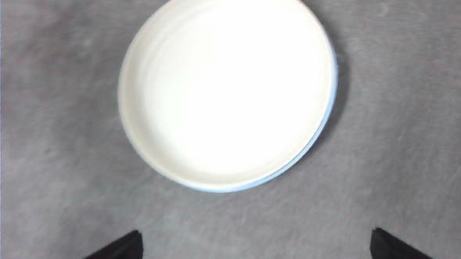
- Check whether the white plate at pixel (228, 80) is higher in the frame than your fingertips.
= yes
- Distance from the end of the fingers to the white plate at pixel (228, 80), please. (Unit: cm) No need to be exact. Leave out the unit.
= 26
